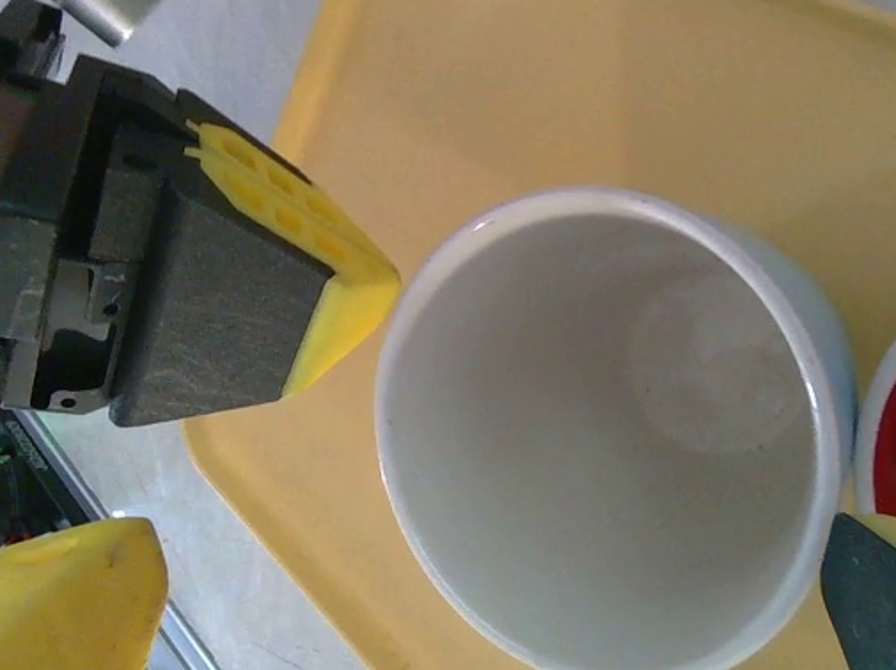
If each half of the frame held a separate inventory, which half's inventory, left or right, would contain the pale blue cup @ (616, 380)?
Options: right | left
right
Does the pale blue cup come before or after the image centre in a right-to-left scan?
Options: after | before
before
